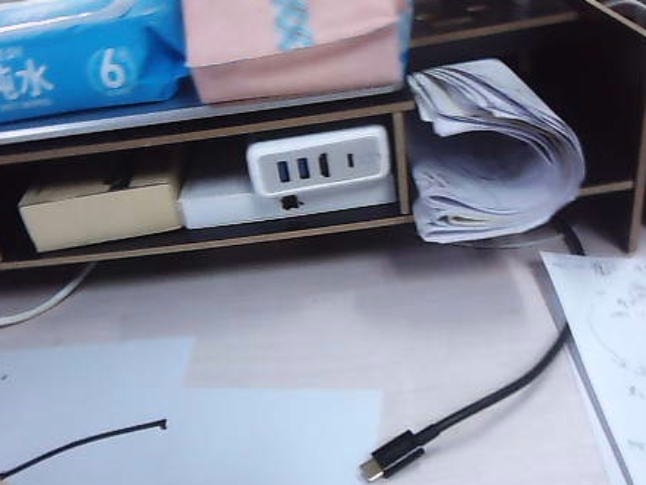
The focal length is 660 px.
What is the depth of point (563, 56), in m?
0.434
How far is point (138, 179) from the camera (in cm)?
39.2
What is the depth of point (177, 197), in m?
0.397
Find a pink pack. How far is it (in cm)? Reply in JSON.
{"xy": [292, 12], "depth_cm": 32.5}
